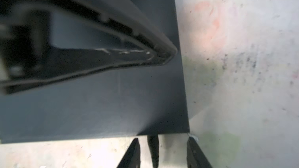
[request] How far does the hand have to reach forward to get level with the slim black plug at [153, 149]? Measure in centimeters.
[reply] 0.9
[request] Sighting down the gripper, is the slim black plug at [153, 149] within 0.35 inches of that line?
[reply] No.
